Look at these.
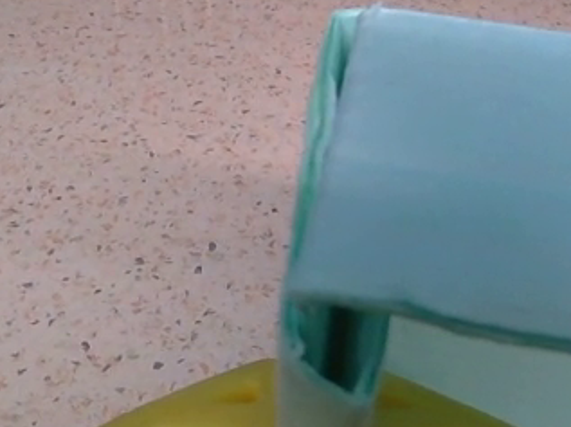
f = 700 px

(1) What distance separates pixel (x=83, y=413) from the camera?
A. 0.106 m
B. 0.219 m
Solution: B
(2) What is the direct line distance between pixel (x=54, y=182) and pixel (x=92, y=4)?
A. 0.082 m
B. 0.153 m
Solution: B
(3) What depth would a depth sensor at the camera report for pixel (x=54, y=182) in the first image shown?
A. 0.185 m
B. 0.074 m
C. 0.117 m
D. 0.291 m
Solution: D
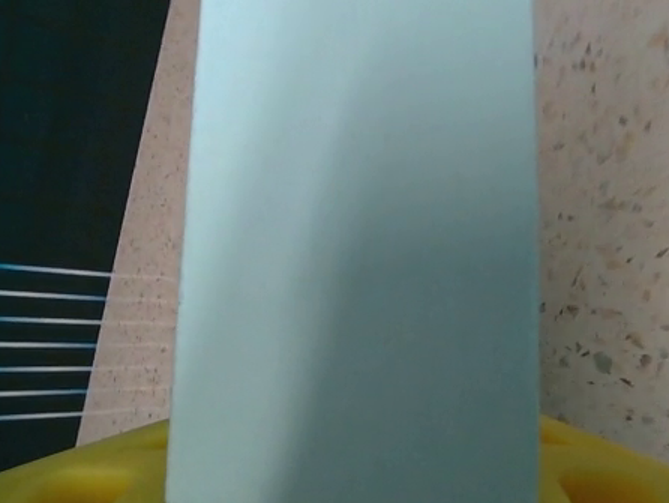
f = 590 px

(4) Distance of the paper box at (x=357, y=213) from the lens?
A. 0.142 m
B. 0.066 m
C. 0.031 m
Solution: B
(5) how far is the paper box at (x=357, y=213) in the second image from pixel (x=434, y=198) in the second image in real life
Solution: 0.009 m
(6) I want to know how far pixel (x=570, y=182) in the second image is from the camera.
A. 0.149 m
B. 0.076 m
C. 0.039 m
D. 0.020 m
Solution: A
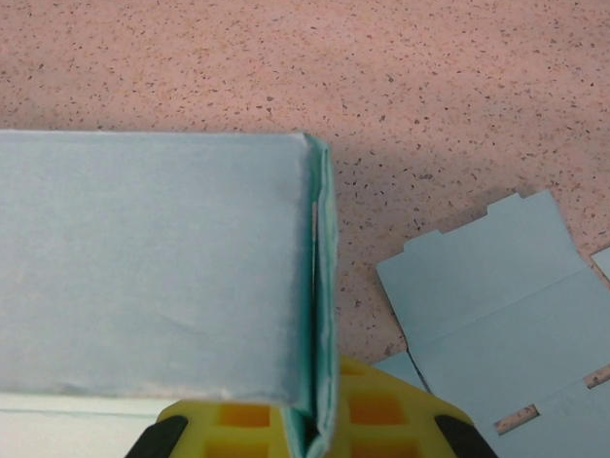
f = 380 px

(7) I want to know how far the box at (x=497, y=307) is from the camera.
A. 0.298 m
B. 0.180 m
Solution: B
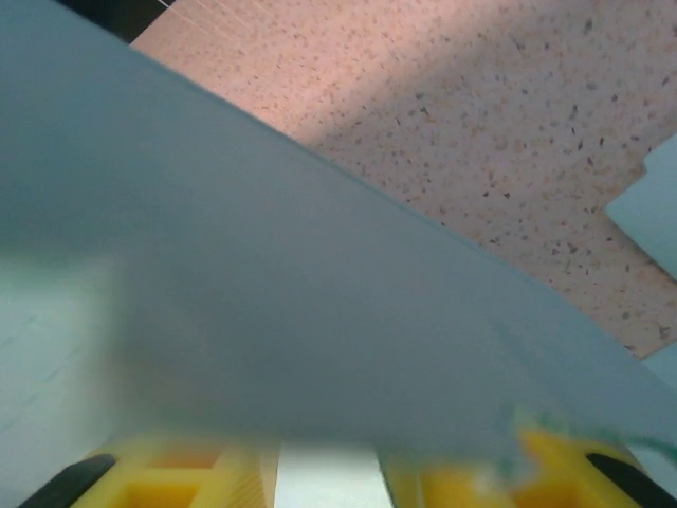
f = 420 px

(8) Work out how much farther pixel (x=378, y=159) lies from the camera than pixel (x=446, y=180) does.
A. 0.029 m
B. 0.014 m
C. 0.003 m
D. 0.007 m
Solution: A
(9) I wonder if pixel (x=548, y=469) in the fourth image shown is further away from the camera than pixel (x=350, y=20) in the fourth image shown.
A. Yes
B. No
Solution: B
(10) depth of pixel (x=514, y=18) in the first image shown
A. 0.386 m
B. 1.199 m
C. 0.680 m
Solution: A
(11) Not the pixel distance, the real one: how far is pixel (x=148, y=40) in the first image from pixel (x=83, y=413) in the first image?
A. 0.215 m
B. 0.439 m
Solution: A
